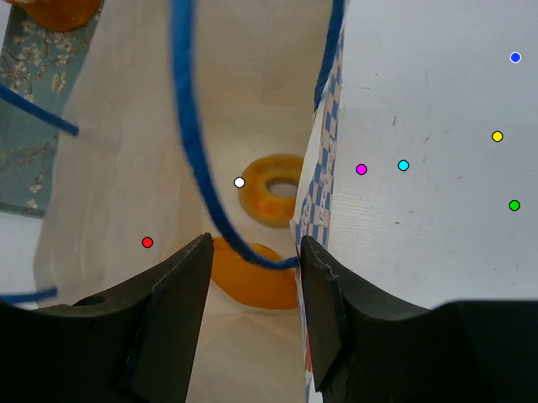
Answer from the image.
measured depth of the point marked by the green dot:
38.0 centimetres
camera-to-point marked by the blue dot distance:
39.5 centimetres
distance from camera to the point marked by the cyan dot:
39.9 centimetres
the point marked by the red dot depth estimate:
42.4 centimetres
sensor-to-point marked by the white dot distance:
41.6 centimetres
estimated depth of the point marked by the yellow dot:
38.9 centimetres
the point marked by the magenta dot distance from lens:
40.5 centimetres
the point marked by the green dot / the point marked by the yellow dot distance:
8.5 centimetres
